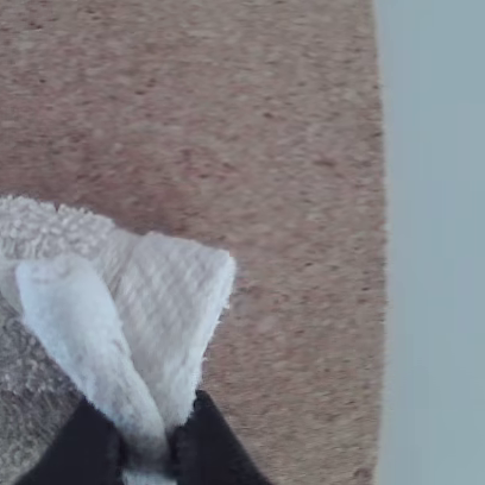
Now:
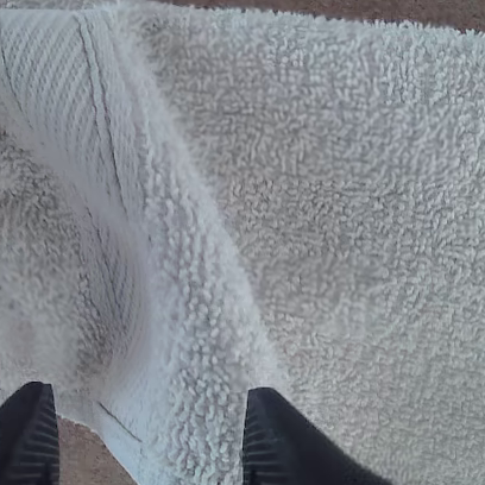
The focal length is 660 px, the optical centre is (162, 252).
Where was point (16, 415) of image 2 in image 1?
on the gripper
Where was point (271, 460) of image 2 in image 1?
on the gripper
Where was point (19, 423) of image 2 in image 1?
on the gripper
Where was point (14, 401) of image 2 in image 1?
on the gripper
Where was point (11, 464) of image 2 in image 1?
on the gripper
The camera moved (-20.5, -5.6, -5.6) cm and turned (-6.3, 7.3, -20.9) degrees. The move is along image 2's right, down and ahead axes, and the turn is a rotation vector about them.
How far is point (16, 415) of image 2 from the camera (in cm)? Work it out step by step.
In image 1: it moves with the camera, so can't triangulate
Estimated depth ≈ 8.0 cm
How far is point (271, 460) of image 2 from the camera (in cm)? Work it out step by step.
In image 1: it moves with the camera, so can't triangulate
Estimated depth ≈ 7.4 cm
